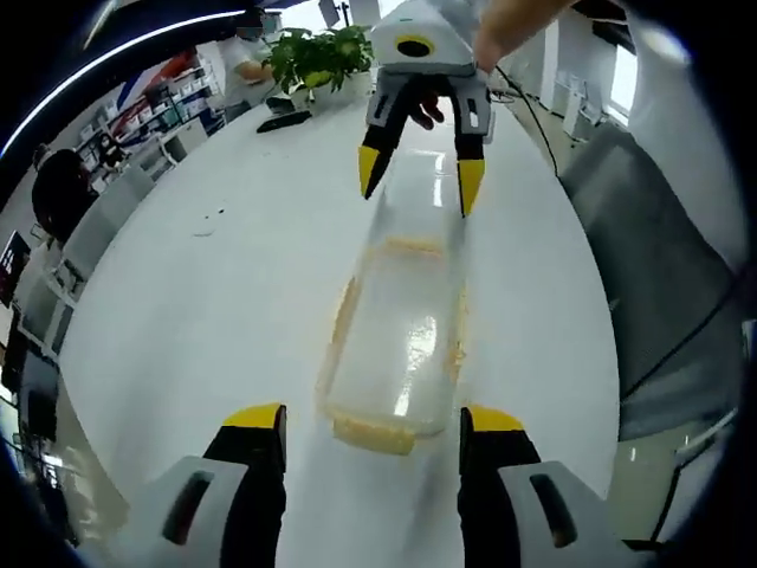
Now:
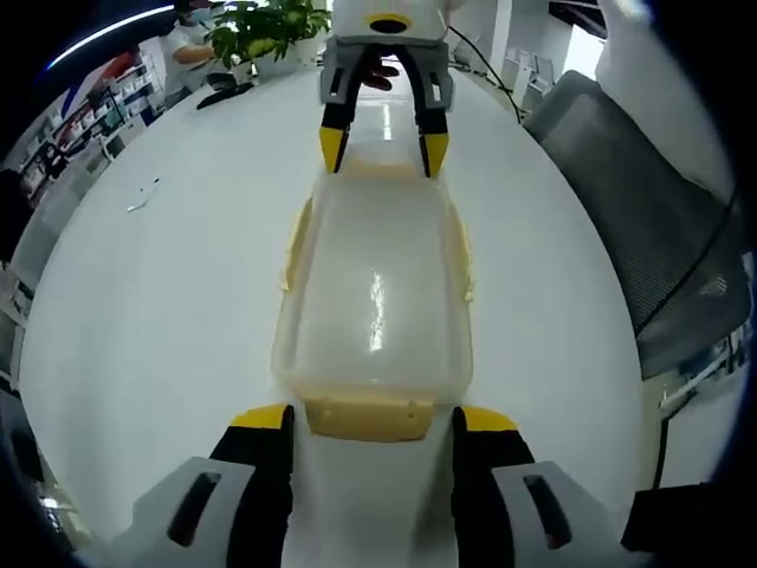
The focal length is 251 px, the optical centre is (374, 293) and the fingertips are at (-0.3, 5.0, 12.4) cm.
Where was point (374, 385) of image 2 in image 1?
[381, 415]
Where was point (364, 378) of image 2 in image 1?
[375, 409]
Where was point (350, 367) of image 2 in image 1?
[368, 400]
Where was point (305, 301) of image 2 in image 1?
[344, 351]
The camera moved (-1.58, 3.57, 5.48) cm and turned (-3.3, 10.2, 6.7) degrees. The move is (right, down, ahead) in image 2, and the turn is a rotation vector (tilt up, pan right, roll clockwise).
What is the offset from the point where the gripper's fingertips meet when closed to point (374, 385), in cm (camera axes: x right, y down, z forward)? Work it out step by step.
Same point in image 1: (381, 415)
Lens distortion: too large to triangulate
Depth ≈ 12.9 cm
Right of the camera ≈ 0.0 cm
Down from the camera ≈ 5.0 cm
Offset = (right, down, depth) − fingertips = (0.0, 5.0, 12.9) − (-0.3, 5.0, 12.4) = (0.3, 0.0, 0.5) cm
Would closing now pinch that exact spot? yes
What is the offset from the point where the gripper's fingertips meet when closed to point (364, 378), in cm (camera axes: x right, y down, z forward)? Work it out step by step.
Same point in image 1: (375, 409)
Lens distortion: too large to triangulate
Depth ≈ 13.1 cm
Right of the camera ≈ -0.5 cm
Down from the camera ≈ 4.6 cm
Offset = (right, down, depth) − fingertips = (-0.5, 4.6, 13.1) − (-0.3, 5.0, 12.4) = (-0.2, -0.4, 0.7) cm
Would closing now pinch that exact spot? maybe
